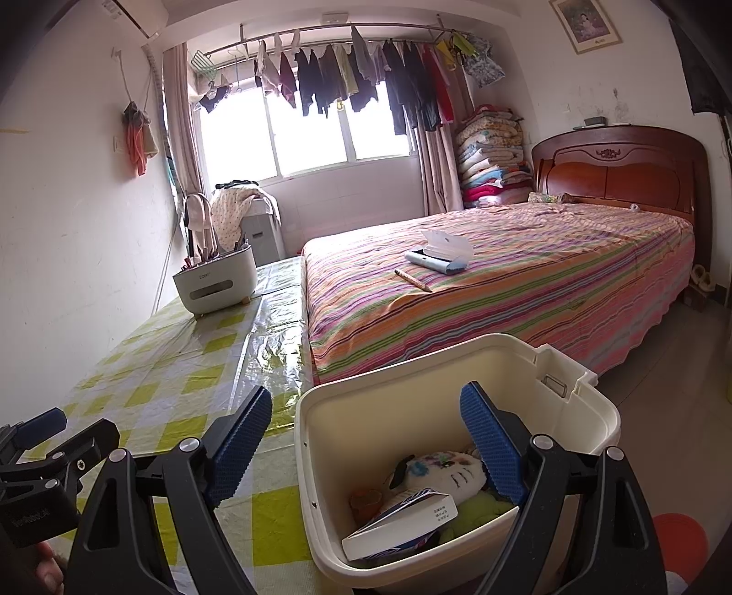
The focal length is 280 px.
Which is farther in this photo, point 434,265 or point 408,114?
point 408,114

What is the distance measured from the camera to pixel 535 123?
182.4 cm

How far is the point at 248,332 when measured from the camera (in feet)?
1.432

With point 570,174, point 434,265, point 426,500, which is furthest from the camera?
point 570,174

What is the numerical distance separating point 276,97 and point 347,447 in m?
3.196

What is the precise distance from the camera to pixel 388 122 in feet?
8.520

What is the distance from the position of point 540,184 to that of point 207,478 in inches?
107.41

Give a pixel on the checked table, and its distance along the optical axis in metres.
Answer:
(183,379), 0.317 metres

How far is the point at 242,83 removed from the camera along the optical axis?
1734 millimetres

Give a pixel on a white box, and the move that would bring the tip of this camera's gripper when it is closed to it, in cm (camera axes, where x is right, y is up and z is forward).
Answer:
[402,521], offset (2.3, -10.2, 1.7)

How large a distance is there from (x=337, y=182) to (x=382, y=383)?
2828 millimetres

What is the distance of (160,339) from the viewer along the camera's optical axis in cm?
50.6

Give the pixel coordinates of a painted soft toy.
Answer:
(444, 471)

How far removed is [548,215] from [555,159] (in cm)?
125.7

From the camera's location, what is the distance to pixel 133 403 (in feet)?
0.884

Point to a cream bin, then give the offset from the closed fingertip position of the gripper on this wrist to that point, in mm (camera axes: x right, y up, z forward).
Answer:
(590, 412), offset (169, -41, 24)

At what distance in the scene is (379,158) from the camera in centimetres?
270.1

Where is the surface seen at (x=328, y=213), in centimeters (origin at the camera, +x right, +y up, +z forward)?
(-38.7, 100.0, 276.3)

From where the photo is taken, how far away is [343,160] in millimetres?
2676

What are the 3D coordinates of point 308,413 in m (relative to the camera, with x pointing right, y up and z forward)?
(-0.048, -0.085, 0.219)

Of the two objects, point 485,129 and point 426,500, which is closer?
point 426,500
